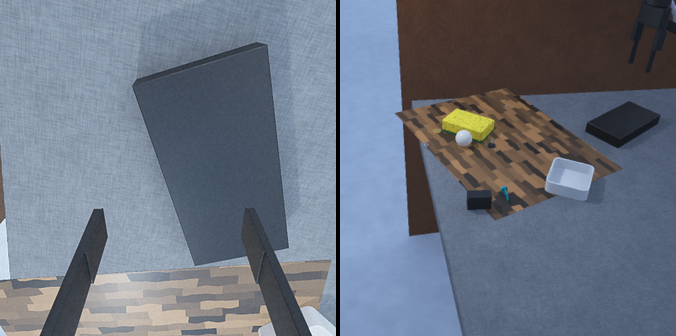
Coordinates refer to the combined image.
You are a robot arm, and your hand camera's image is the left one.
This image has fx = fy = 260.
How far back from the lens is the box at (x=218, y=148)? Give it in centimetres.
about 23.1 cm
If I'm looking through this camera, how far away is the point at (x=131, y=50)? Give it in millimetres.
about 222 mm
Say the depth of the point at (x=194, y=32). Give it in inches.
about 8.5 in
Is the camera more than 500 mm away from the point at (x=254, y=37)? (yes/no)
no
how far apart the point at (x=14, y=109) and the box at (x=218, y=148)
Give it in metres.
about 0.192 m
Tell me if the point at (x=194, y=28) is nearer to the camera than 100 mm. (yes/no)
no
